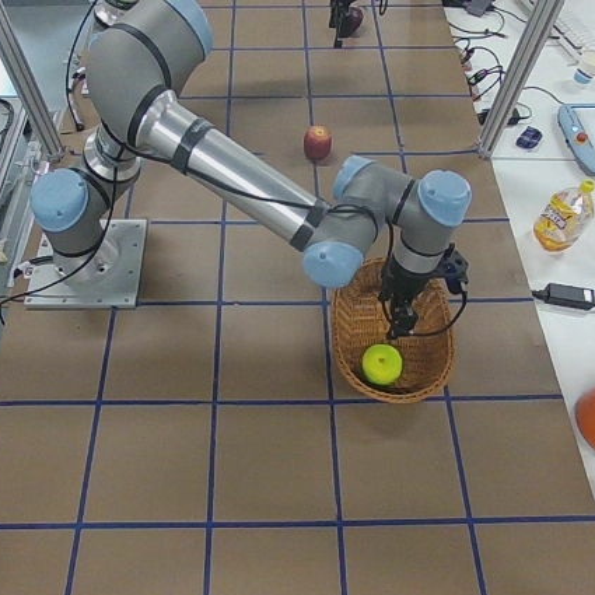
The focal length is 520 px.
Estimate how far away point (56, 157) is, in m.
1.388
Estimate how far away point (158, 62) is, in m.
0.713
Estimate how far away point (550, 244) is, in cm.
133.3
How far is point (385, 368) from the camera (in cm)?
100.6
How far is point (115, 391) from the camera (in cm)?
108.1
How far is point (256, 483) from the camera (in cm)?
98.3
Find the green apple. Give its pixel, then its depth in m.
(382, 364), 1.010 m
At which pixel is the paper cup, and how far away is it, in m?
(592, 60), 1.632 m
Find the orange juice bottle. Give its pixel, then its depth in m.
(567, 210), 1.264 m
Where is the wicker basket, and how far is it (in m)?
(360, 317), 1.143 m
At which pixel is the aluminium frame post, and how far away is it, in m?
(541, 30), 1.102 m
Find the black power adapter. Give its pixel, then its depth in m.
(570, 296), 1.255 m
